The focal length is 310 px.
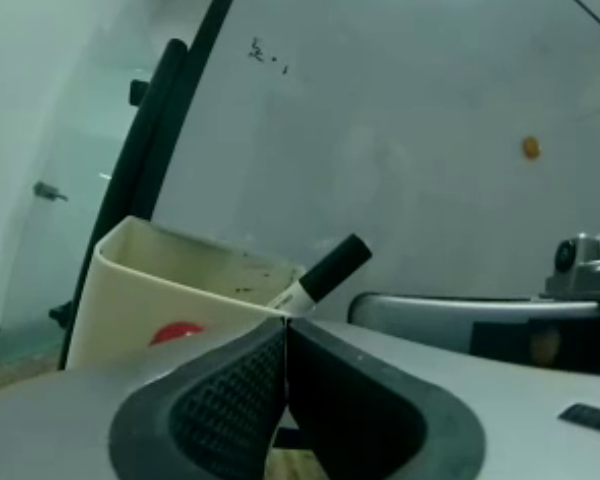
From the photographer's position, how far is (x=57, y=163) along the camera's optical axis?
1.47 meters

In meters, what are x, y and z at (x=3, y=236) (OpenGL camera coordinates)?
(-1.514, -0.061, -1.203)

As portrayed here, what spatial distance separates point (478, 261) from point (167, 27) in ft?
8.69

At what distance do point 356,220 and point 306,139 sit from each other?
8.8 centimetres

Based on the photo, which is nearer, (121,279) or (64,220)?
(121,279)

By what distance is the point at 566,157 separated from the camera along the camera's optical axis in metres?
0.39

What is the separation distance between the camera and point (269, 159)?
0.26m

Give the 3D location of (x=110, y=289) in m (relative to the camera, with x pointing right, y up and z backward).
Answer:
(-0.083, -0.025, -0.125)

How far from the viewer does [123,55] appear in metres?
1.68

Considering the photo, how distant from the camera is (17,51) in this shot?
0.88 m

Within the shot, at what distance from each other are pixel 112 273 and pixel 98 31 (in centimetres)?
206.6

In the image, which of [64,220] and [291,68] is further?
[64,220]

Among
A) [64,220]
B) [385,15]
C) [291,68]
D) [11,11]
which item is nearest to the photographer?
[291,68]

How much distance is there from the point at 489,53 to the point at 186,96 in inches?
16.22

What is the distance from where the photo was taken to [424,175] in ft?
1.00

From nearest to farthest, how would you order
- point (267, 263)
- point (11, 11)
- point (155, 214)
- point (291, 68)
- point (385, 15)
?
point (267, 263)
point (155, 214)
point (291, 68)
point (385, 15)
point (11, 11)

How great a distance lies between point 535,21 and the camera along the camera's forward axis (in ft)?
1.31

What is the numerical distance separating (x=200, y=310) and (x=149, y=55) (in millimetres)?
2629

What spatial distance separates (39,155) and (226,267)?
5.904 feet

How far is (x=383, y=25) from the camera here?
297 mm

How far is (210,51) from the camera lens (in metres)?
0.24

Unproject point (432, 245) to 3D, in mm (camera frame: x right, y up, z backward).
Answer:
(134, -8, -304)

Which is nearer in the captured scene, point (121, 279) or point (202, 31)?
point (121, 279)
